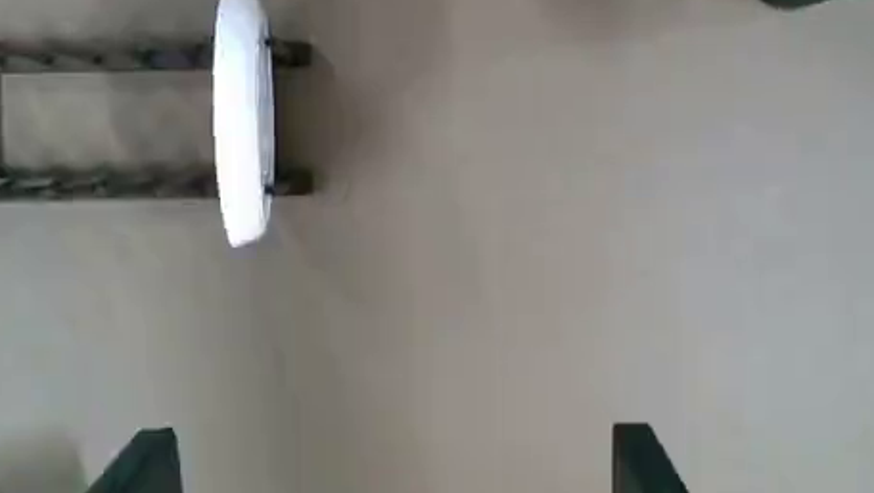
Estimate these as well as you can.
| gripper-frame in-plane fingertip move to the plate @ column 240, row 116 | left: 11.5cm / up: 5.3cm |
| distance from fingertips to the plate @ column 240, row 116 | 32.4cm |
